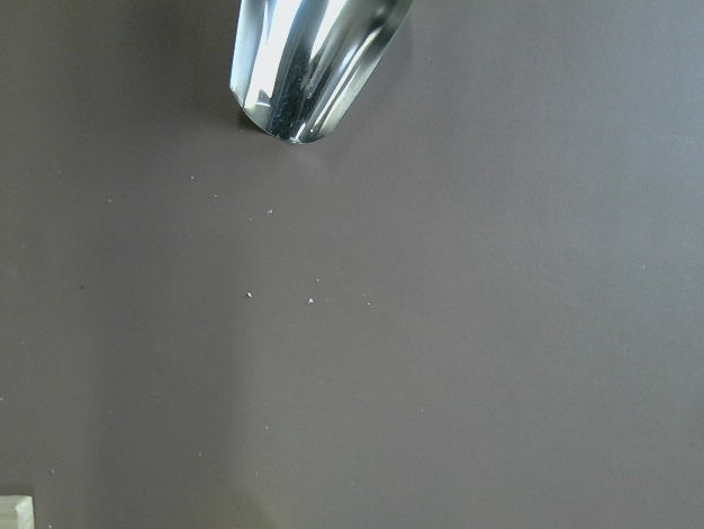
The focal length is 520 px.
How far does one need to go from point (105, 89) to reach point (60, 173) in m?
0.061

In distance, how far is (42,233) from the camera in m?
0.332

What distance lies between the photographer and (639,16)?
1.120 feet

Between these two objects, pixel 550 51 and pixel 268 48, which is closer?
pixel 268 48

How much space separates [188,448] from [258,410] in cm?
5.2

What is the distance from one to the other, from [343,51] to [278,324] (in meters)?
0.174

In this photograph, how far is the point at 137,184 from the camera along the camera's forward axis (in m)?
0.333

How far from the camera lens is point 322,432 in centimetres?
34.3

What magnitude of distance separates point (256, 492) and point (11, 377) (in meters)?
0.174

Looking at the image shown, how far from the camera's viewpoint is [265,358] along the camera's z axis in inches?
13.37

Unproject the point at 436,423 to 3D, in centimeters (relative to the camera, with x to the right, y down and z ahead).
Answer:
(5.6, 10.6, 34.5)

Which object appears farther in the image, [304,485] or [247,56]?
[304,485]

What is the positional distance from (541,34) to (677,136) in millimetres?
114

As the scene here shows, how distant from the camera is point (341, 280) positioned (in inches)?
13.37

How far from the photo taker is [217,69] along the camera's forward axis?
33.3cm

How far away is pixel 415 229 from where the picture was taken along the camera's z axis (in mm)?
340

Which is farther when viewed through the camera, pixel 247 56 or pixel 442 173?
pixel 442 173

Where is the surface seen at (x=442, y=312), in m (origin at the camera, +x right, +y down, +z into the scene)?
(0.060, 0.032, 0.343)

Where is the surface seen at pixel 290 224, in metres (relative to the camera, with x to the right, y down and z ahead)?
(-0.040, -0.026, 0.337)

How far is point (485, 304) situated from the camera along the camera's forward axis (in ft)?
1.128

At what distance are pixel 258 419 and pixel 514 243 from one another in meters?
0.204
